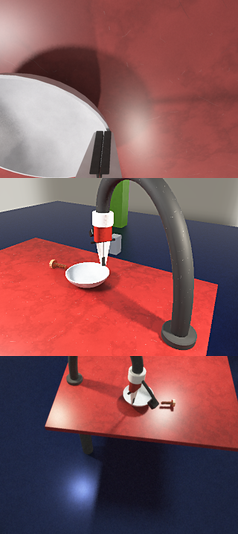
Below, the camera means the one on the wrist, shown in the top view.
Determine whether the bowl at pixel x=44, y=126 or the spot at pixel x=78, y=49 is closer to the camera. The spot at pixel x=78, y=49 is closer.
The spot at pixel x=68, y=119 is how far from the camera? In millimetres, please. Looks like 179 mm.
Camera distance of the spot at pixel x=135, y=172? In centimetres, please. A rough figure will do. The depth is 26 cm.
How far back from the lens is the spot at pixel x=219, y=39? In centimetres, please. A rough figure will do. The camera is 13 cm from the spot at pixel x=219, y=39.
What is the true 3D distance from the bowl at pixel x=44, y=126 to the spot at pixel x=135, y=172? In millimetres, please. Close to 188 mm.
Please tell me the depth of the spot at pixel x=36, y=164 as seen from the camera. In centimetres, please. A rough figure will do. Somewhere near 19 cm.
